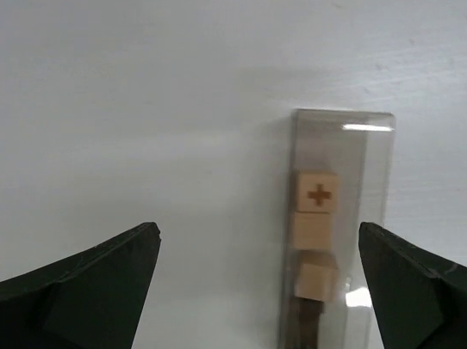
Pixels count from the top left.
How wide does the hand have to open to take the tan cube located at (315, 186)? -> 3.1 centimetres
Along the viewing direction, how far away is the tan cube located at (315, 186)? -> 25.6 centimetres
